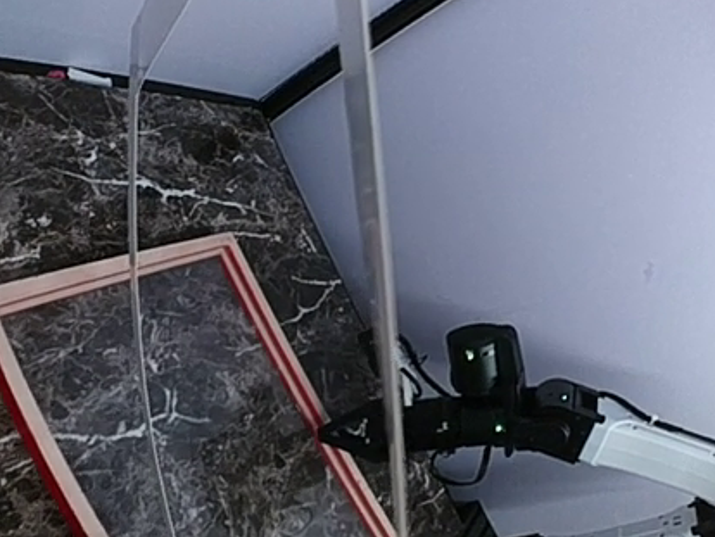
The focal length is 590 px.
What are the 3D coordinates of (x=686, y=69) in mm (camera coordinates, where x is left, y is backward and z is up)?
(-442, -685, 270)

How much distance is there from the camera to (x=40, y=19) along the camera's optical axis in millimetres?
499

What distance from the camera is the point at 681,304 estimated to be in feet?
2.367

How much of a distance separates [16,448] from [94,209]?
250mm

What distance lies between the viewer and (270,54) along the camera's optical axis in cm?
82.5

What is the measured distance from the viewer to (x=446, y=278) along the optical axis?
87.5cm

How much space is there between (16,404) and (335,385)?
42.7 centimetres

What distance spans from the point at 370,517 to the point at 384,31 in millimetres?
688

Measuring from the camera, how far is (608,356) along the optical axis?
0.776m

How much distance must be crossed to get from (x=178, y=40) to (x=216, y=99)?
0.462 feet

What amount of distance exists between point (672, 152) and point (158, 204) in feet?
2.134

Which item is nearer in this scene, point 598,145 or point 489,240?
point 598,145

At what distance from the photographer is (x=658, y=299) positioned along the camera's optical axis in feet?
2.416

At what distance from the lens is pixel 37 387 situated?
0.407m

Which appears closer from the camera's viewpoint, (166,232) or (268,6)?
(166,232)

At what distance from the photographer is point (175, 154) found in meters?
0.677

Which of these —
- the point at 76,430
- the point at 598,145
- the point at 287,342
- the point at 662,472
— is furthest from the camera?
the point at 598,145

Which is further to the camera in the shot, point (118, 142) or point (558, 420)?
point (118, 142)

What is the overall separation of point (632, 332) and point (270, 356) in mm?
489

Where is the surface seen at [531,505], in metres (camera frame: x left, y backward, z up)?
(-0.268, -0.850, -0.371)

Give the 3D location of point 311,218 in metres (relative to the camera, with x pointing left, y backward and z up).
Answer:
(0.072, -0.936, 0.079)

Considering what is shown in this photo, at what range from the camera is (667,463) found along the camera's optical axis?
1.681 feet

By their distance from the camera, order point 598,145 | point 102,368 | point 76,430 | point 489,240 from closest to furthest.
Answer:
point 76,430 < point 102,368 < point 598,145 < point 489,240
